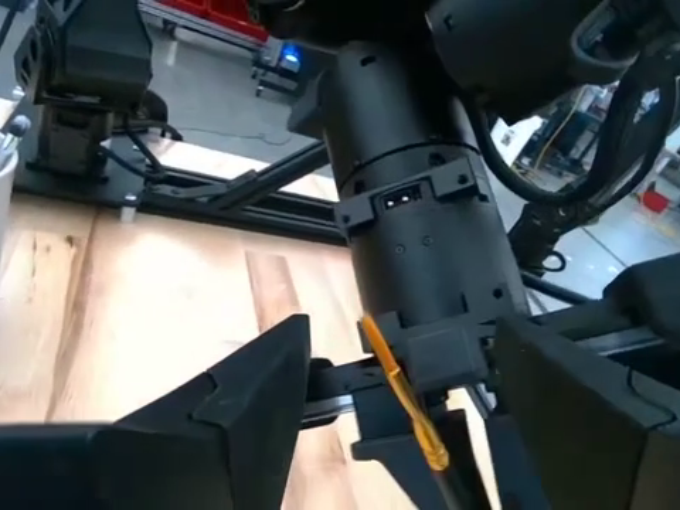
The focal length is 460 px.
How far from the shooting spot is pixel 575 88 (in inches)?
5.33

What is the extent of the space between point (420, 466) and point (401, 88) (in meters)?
0.123

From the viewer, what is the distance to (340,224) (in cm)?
15.5

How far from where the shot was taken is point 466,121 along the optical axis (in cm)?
16.1

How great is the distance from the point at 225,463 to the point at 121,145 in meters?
0.496

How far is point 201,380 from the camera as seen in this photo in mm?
75

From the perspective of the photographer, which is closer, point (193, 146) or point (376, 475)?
point (376, 475)

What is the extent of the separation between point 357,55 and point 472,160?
5.7 cm

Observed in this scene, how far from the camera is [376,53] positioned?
164 millimetres

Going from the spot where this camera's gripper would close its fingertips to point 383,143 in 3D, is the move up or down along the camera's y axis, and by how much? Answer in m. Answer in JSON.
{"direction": "up", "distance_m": 0.058}

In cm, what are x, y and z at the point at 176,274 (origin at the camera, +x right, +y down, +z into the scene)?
(-14.3, 1.7, 41.0)

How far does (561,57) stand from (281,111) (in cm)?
361.5

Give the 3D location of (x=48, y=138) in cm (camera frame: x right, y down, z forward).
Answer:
(-25.1, -10.1, 40.6)

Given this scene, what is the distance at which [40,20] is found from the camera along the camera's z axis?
35.5 centimetres

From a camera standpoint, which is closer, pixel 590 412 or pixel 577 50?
pixel 590 412

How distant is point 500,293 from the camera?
138 mm

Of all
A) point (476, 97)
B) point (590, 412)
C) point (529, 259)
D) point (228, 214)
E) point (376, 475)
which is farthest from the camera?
point (529, 259)

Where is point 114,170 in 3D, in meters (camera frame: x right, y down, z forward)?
(-0.219, -0.082, 0.457)

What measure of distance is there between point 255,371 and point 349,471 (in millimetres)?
273

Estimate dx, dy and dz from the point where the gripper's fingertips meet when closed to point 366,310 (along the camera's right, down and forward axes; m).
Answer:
(-0.007, -0.001, 0.048)

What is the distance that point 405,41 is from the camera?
0.542 ft

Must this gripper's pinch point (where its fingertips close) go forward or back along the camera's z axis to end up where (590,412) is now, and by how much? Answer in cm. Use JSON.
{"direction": "back", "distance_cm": 4.1}

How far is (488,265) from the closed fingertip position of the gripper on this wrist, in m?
0.047

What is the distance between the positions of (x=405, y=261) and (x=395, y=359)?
30 millimetres

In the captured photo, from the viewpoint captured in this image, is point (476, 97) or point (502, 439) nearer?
point (502, 439)

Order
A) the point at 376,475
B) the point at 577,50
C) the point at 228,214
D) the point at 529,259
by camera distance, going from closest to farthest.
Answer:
the point at 577,50
the point at 376,475
the point at 228,214
the point at 529,259

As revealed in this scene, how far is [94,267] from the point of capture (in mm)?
381
